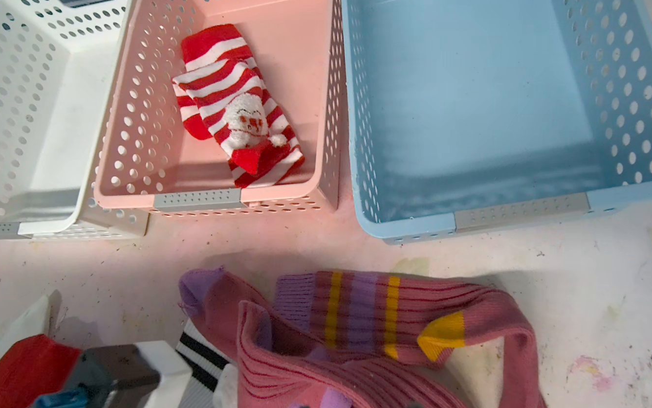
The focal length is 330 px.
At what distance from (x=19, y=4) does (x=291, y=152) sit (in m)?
0.407

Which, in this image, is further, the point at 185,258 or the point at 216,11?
the point at 216,11

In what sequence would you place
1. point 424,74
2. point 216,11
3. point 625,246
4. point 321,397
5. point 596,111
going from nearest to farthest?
point 321,397 < point 625,246 < point 596,111 < point 424,74 < point 216,11

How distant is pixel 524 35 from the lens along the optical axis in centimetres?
33.5

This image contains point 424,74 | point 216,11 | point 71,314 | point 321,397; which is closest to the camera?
point 321,397

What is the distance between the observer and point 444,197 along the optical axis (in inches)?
12.00

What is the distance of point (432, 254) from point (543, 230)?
96 millimetres

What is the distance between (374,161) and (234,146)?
5.21 inches

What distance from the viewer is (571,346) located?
0.240 meters

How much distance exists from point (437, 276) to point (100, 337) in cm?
35.7

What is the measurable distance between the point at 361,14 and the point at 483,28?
0.442 ft

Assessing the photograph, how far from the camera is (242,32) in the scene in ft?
1.450

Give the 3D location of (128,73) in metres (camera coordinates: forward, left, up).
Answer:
(0.354, 0.195, 0.119)

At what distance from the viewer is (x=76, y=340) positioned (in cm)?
37.0

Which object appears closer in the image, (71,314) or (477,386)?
(477,386)

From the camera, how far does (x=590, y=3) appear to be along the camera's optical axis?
27.6 cm

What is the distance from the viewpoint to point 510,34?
0.340 meters

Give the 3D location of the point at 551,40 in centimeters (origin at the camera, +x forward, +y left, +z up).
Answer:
(32.5, -22.6, 15.1)

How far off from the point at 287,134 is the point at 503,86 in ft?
0.732

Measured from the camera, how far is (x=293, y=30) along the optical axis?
42.4 cm

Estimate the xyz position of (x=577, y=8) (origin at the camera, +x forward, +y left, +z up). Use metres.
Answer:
(0.293, -0.227, 0.164)

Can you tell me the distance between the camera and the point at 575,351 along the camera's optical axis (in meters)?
0.238
